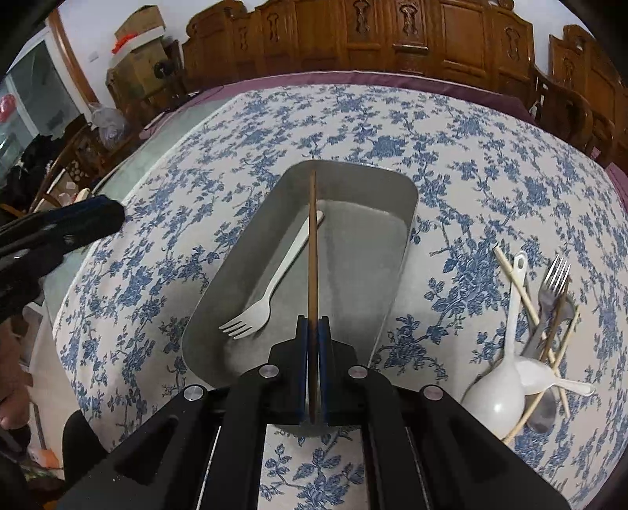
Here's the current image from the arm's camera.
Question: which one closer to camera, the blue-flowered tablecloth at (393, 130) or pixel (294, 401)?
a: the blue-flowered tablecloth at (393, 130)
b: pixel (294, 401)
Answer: b

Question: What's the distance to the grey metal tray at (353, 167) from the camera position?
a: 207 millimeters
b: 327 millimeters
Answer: a

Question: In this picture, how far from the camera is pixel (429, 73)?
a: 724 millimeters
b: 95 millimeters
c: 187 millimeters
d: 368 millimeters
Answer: a

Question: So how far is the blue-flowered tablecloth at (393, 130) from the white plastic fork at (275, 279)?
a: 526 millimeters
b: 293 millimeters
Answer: b

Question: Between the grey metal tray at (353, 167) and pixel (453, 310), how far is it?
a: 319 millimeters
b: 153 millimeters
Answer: b

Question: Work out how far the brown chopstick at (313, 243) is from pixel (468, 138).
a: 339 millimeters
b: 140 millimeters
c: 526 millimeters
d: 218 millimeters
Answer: a

